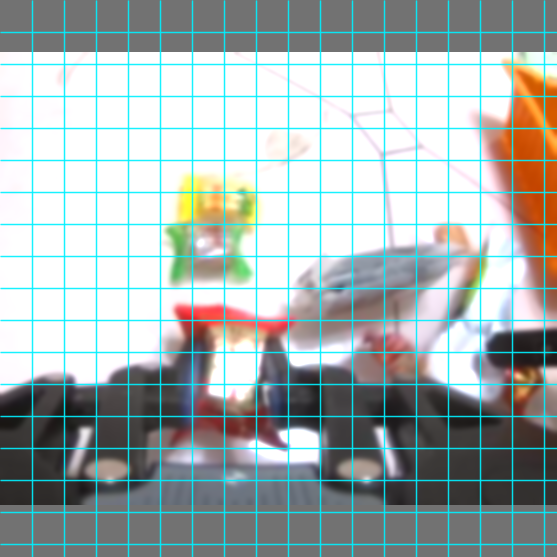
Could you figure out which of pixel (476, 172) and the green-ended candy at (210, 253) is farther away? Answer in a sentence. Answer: Pixel (476, 172) is the farther one.
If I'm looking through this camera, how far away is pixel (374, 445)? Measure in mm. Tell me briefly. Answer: About 71 millimeters.
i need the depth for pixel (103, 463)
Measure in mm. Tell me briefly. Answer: Approximately 61 millimeters.
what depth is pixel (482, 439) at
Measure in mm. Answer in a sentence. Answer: It's 67 millimeters away.
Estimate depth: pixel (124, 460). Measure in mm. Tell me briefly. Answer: 63 millimeters from the camera.
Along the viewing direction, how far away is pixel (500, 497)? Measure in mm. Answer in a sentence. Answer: The depth is 53 millimeters.
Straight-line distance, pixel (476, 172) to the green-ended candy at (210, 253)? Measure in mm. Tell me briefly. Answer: Close to 238 millimeters.
